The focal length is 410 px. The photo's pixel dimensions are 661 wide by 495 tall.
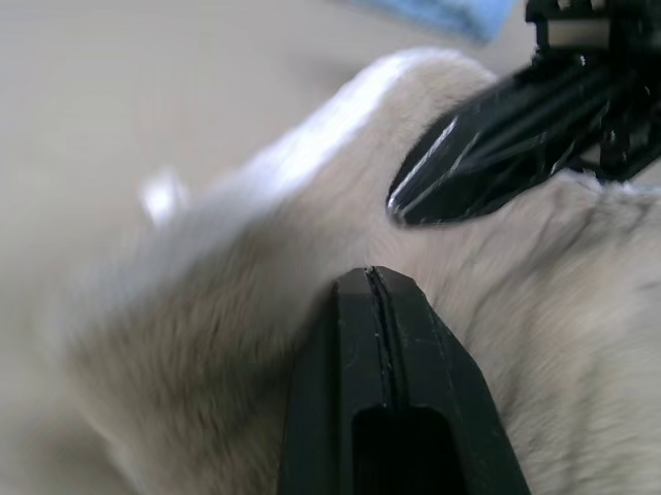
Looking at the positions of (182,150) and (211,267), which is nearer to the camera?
(211,267)

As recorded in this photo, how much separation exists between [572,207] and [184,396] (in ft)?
0.391

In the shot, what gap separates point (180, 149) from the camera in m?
0.159

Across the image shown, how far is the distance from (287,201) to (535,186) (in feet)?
0.224

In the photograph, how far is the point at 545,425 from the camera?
0.070 metres

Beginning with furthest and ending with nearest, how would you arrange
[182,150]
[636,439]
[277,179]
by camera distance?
[182,150] → [277,179] → [636,439]

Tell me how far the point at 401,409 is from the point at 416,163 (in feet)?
0.212

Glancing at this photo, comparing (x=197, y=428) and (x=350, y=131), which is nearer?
(x=197, y=428)

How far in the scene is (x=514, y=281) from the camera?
4.19 inches

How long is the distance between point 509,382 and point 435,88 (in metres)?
0.084

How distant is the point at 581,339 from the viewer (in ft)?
0.269

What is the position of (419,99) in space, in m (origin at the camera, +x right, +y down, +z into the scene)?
(0.026, -0.043, 0.117)

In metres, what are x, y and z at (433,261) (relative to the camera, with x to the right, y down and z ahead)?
(0.028, 0.004, 0.112)

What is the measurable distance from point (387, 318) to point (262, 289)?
0.025 m

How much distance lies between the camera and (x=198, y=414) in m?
0.068

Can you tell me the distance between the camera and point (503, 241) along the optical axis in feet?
0.381

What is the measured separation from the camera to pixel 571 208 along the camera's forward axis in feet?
0.404

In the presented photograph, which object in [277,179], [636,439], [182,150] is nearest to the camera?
[636,439]

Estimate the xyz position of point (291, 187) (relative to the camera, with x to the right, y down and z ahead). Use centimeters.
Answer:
(-0.9, -1.4, 9.1)

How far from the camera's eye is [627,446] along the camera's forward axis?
6.7 cm

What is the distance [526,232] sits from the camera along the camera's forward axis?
4.65 inches

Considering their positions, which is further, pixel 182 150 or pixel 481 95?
pixel 182 150

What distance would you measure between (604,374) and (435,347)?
0.117ft
